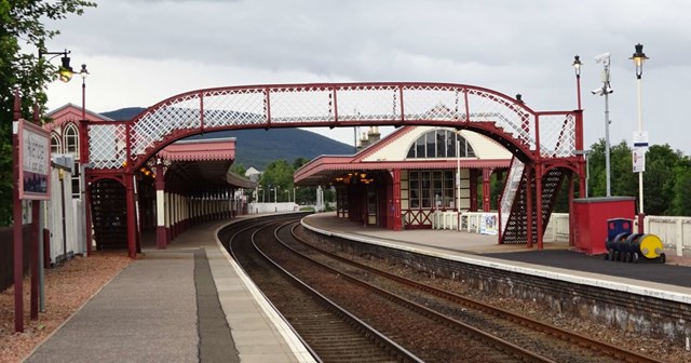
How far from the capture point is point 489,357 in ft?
38.3

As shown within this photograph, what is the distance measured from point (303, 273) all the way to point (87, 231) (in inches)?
307

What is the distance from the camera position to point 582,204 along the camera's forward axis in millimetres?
23047

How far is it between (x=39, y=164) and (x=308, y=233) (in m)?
44.4

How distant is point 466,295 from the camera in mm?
19609

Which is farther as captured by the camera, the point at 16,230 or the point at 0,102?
the point at 0,102

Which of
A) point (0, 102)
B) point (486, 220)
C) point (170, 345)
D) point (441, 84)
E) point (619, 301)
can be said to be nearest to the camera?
point (170, 345)

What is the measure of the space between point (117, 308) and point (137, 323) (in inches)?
80.0

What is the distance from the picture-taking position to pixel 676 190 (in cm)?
7125

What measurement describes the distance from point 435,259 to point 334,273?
14.2ft

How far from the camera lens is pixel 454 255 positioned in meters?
22.6

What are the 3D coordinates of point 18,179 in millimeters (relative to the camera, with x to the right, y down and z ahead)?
(-4731, -23, 11906)

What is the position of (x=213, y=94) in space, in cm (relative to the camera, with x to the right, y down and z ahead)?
(-441, -290, 2739)

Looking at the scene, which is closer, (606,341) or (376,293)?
(606,341)

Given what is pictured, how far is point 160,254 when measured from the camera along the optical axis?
31.0 meters

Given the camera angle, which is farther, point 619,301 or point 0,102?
point 0,102

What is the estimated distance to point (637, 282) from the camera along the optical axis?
1460cm

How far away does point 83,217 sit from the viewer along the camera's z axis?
28.6m

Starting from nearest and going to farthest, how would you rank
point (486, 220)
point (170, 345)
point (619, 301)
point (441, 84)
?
point (170, 345) → point (619, 301) → point (441, 84) → point (486, 220)

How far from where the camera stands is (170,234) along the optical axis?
133 ft

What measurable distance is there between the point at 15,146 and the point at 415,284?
11698 mm

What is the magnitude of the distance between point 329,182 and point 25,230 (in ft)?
177

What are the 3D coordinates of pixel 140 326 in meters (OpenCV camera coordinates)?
(-3.13, 2.22, 12.57)
